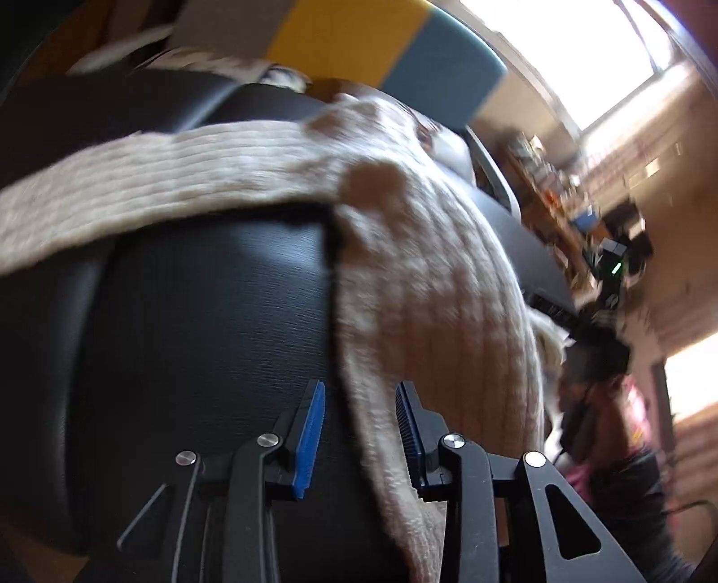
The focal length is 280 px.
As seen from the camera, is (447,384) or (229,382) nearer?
(229,382)

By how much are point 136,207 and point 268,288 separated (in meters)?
0.127

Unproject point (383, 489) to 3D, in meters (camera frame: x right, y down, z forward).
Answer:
(0.017, 0.121, 0.164)

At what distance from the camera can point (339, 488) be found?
0.158 metres

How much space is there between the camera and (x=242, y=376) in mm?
159

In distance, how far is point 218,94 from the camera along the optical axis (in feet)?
0.821

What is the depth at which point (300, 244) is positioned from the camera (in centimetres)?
22.1

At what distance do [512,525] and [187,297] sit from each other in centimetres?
20.2

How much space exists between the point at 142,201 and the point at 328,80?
838mm

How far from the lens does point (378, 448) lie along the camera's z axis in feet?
0.565

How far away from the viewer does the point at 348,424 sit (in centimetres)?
18.0

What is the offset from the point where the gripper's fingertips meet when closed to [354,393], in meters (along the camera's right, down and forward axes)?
(-0.003, 0.020, 0.054)

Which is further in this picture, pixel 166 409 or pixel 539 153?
pixel 539 153

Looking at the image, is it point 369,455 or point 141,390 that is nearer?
point 141,390

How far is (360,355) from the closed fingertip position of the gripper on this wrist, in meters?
0.062

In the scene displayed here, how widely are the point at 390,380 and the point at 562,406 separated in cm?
20.5

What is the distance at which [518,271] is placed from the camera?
17.30 inches

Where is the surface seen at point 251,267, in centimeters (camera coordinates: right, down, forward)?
(-7.9, -3.4, 19.1)

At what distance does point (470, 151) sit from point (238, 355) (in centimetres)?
102.4

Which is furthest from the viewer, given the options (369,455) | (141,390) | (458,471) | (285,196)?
(285,196)

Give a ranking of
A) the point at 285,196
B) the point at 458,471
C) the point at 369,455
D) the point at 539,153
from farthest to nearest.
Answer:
the point at 539,153, the point at 285,196, the point at 369,455, the point at 458,471

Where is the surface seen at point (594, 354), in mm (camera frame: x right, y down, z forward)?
(229, 39, 195)

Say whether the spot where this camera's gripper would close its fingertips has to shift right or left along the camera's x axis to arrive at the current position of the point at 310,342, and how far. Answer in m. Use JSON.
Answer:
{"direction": "left", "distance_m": 0.034}

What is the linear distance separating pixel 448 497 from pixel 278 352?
0.141 meters

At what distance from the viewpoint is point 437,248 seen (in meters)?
0.194

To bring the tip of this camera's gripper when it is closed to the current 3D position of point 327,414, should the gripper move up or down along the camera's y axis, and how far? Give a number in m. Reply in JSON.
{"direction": "down", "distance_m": 0.032}

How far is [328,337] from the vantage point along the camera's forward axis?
0.659 feet
